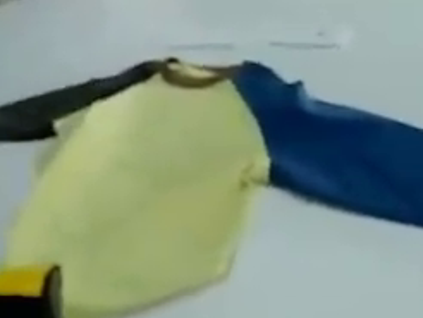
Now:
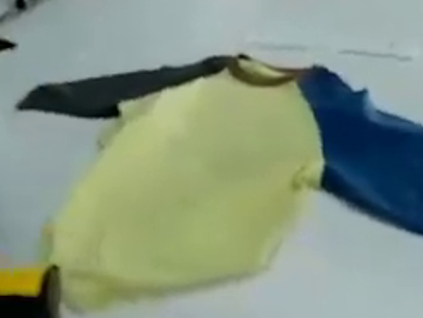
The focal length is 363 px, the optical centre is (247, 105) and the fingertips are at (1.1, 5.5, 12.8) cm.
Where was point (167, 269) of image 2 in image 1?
[128, 287]
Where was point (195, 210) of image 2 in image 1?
[147, 222]
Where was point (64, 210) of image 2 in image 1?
[12, 239]
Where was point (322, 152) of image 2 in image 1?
[266, 147]
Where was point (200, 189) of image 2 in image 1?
[149, 200]
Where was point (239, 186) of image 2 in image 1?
[187, 193]
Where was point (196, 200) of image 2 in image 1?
[147, 211]
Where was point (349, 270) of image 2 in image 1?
[312, 263]
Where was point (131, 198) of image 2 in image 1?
[79, 219]
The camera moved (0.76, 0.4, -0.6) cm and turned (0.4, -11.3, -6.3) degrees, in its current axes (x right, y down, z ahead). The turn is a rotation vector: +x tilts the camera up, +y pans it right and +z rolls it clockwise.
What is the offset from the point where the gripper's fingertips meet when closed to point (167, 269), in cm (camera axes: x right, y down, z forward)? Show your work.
Same point in image 1: (128, 287)
Lens distortion: too large to triangulate
Depth by eye ≈ 27.7 cm
Right of the camera ≈ -6.7 cm
Down from the camera ≈ 13.7 cm
From the fingertips = (right, down, depth) − fingertips = (-6.7, 13.7, 27.7) − (1.1, 5.5, 12.8) = (-7.8, 8.2, 14.9) cm
Between the fingers? no
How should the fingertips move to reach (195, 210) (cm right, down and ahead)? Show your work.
Same point in image 1: (147, 222)
Lens distortion: too large to triangulate
Depth by eye ≈ 32.2 cm
Right of the camera ≈ -4.8 cm
Down from the camera ≈ 9.7 cm
From the fingertips = (right, down, depth) − fingertips = (-4.8, 9.7, 32.2) − (1.1, 5.5, 12.8) = (-5.9, 4.2, 19.4) cm
Between the fingers? no
